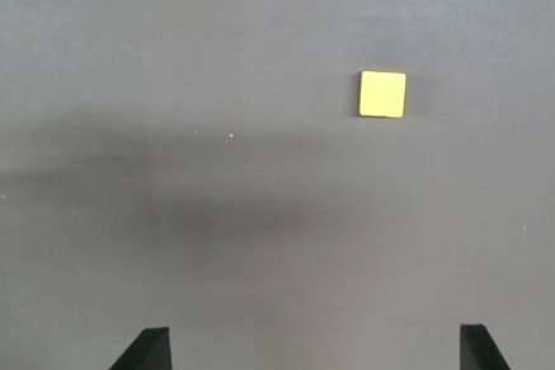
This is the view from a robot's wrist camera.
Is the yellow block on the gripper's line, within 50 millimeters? No.
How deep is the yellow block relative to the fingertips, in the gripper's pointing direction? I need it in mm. 407 millimeters.
